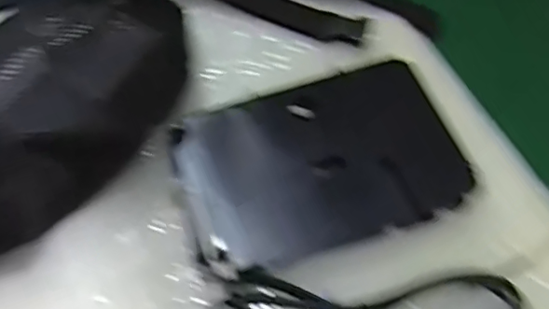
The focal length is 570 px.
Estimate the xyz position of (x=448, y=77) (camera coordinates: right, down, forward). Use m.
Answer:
(0.136, -0.060, 0.445)

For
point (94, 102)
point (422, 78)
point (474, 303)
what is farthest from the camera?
point (422, 78)

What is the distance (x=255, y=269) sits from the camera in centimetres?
35.1

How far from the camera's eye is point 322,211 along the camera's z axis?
371 millimetres

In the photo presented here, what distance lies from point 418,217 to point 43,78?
0.263 meters

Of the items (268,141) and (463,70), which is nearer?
(268,141)

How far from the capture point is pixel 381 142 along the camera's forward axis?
15.30 inches

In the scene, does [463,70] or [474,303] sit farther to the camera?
[463,70]

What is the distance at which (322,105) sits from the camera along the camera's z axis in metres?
0.407

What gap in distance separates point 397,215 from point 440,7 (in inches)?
18.83

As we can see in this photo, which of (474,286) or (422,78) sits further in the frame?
(422,78)

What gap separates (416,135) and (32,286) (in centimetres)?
27.5

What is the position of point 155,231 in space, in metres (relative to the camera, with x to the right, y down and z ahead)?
(-0.081, 0.053, 0.389)

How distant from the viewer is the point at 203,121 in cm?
40.2

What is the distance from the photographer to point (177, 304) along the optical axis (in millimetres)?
357

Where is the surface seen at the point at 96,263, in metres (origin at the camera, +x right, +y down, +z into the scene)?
(-0.118, 0.073, 0.380)

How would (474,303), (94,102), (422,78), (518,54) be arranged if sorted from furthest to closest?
(518,54) > (422,78) > (94,102) > (474,303)

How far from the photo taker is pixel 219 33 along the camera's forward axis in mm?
465

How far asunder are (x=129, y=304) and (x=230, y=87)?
0.590ft

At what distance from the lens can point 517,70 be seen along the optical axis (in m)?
0.815

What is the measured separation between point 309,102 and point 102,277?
0.606 ft

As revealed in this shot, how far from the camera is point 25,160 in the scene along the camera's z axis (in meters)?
0.348

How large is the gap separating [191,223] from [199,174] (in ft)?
0.111
